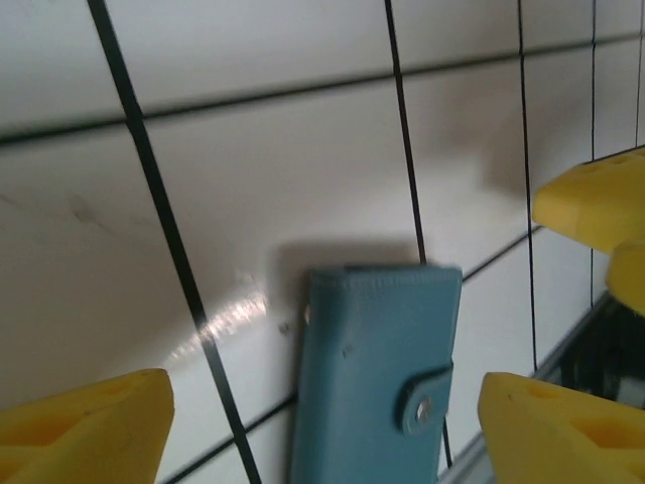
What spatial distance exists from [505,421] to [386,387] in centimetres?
6.2

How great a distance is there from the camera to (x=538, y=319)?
0.858 feet

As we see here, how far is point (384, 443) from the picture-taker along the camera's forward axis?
0.141 meters

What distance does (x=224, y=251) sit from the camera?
11.8 cm

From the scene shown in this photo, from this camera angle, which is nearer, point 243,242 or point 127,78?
point 127,78

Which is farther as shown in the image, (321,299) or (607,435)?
(321,299)

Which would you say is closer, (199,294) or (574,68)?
(199,294)

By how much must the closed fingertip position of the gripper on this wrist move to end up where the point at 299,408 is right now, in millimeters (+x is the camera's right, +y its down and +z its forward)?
(-8, 20, 38)

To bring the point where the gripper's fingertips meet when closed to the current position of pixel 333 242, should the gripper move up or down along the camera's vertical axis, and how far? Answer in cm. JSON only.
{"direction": "up", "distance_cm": 3.5}

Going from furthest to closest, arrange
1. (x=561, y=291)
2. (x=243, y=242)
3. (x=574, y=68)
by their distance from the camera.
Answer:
1. (x=561, y=291)
2. (x=574, y=68)
3. (x=243, y=242)

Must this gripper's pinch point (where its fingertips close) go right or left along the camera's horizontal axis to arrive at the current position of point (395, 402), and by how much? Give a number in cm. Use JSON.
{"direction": "right", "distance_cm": 2.6}

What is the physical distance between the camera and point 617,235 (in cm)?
16.5

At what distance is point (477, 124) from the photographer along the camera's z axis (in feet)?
0.625

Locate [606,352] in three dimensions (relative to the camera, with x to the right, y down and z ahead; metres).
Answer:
(0.245, 0.092, 0.338)

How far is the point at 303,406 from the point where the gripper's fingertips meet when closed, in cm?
4.2

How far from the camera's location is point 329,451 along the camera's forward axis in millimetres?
128

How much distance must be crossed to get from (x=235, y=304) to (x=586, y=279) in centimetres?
30.0

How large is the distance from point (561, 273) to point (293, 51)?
248 millimetres

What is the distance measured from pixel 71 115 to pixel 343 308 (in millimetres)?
87

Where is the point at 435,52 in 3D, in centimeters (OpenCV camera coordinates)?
(4.8, -8.0, 16.6)

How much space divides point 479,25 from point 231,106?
13.5 centimetres

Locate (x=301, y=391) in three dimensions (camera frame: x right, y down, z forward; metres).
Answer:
(-0.006, 0.049, 0.131)

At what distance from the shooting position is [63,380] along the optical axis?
0.096 m

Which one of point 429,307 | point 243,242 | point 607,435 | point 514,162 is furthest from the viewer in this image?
point 514,162

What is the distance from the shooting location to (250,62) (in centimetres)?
11.5

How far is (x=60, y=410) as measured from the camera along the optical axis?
7.1 cm

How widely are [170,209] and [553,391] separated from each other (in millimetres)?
98
